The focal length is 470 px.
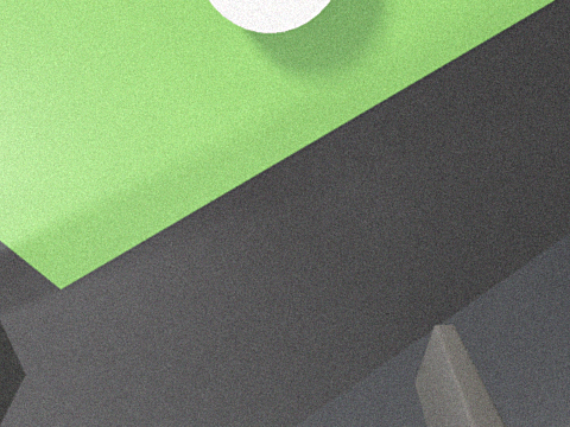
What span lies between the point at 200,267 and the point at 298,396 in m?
0.17

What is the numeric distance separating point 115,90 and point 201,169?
68 millimetres

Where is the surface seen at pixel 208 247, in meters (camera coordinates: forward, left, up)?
(0.330, 0.055, -0.024)

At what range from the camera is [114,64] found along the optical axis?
255 mm

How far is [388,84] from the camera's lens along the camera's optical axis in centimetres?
26.3

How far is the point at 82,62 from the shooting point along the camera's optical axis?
25.4 centimetres

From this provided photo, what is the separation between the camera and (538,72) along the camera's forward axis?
26.2cm

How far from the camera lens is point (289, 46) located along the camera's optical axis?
251mm

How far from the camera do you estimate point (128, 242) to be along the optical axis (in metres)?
0.33

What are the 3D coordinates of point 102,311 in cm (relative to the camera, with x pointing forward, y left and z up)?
(36.7, 14.6, -7.9)

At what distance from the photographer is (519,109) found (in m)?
0.27

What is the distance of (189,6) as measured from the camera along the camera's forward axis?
238 mm

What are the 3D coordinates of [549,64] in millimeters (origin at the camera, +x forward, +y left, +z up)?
(259, -143, 81)

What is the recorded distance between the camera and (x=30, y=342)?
388 millimetres

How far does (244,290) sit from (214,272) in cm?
2.8

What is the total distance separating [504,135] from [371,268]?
124mm

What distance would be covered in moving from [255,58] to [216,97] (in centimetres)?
3.2
